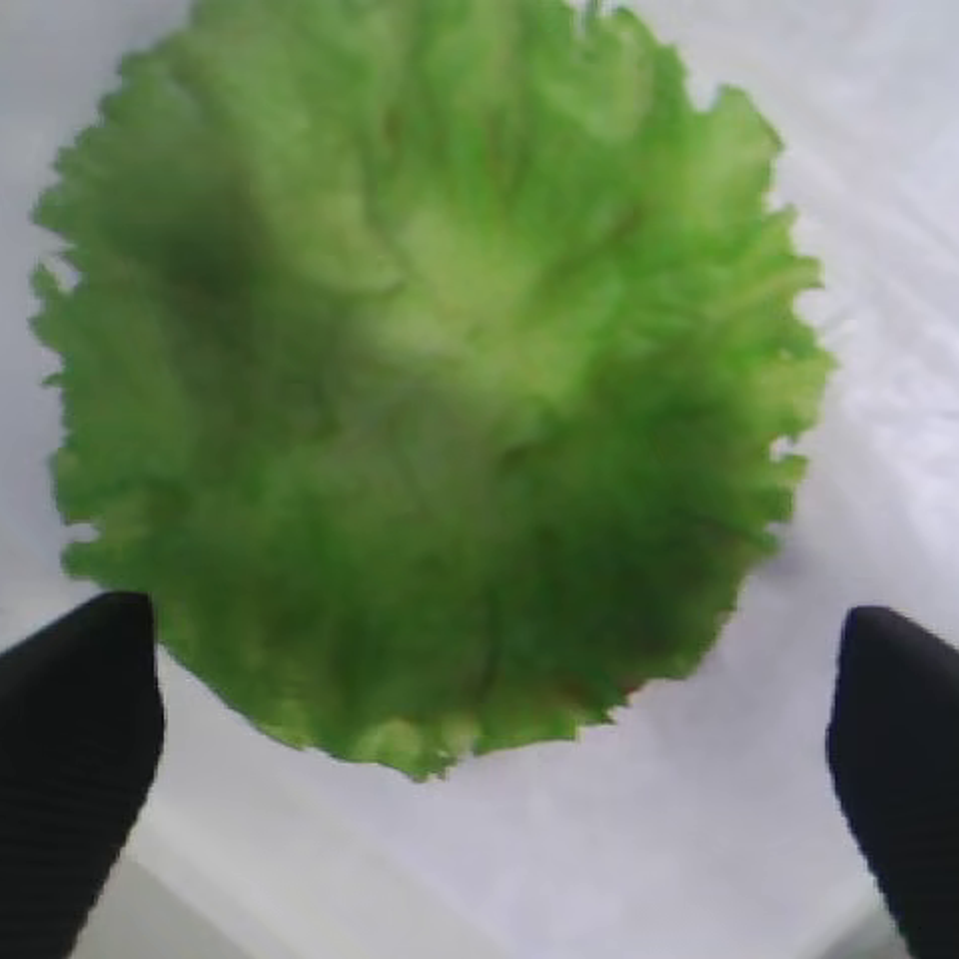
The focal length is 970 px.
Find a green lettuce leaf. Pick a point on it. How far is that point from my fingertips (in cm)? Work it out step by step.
Where the fingertips would meet: pixel (507, 649), depth ≈ 12.2 cm
Green lettuce leaf: pixel (440, 360), depth ≈ 14.1 cm
Ahead = object depth − fingertip depth = 14.1 − 12.2 = 1.9 cm
Right of the fingertips ≈ -1.0 cm
Down from the fingertips ≈ -3.8 cm
Straight-line distance = √(ahead² + right² + down²) = √(1.9² + (-1.0)² + (-3.8)²) = 4.4 cm
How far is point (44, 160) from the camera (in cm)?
16.5
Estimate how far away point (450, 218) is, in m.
0.14
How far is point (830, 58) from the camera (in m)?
0.14
